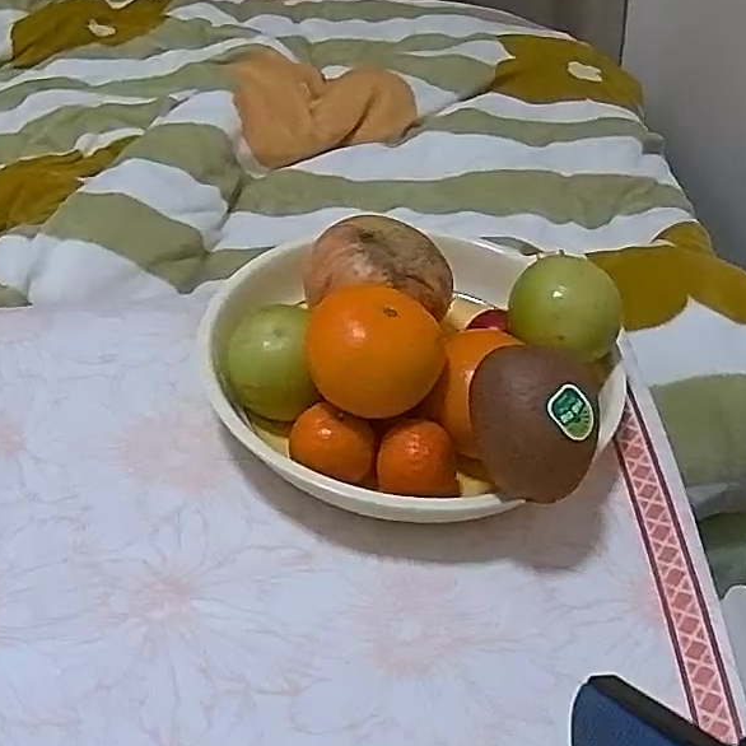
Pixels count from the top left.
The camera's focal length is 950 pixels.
<question>Holding the camera still, in which sideways direction must the green apple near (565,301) be moved to be centred in the image?</question>
<answer>left</answer>
<question>Would a 10 cm gap between the fingers be too small for the brown kiwi?</question>
<answer>no</answer>
<question>With respect to the brown kiwi near (530,399), what is the relative position of the green apple near (565,301) along the camera's left/right, up/down and forward/back axes?</question>
<answer>right 3.5 cm / up 4.9 cm / forward 5.8 cm</answer>
